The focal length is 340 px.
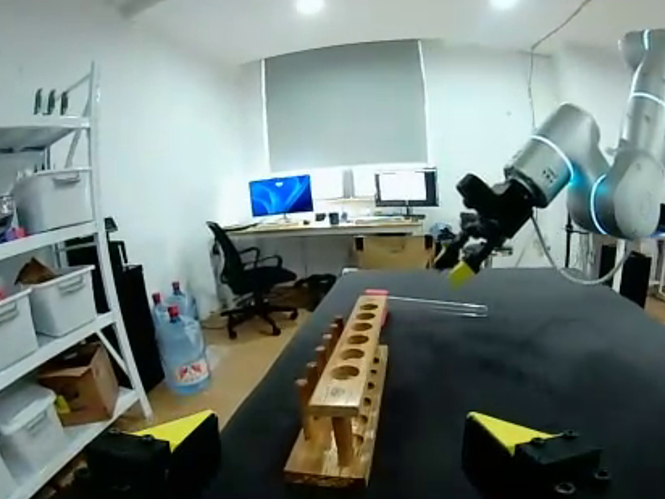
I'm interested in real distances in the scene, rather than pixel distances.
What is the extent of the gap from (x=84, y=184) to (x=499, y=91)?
10.047 feet

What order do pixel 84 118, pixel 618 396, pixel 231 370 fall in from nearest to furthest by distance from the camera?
pixel 618 396 < pixel 84 118 < pixel 231 370

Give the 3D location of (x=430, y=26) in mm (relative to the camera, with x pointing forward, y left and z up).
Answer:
(2274, -768, 1856)

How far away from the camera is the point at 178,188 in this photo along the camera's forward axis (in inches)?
95.09

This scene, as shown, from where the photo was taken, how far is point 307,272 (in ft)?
10.305

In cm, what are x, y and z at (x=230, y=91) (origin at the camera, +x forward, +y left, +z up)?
(295.2, 98.5, 155.8)

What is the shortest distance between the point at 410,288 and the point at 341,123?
8.252 feet

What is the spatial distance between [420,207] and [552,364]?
8.828 feet

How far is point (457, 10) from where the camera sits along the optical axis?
1946mm

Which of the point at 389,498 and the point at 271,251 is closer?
the point at 389,498

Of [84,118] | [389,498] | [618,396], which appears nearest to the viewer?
[389,498]

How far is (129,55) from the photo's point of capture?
1.757m

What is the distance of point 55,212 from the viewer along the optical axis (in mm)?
1006

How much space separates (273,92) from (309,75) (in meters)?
0.386

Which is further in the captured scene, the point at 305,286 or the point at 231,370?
the point at 305,286

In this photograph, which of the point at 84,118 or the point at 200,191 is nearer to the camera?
the point at 84,118

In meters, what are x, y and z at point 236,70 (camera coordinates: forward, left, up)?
(3.019, 0.964, 1.842)

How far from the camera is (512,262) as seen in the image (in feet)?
9.214

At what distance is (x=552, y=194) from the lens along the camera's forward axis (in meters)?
0.450

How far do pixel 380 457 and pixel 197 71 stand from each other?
3.049 m

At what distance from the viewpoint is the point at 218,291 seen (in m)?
2.992

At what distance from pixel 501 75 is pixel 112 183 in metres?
3.147

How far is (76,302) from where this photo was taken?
108.6cm
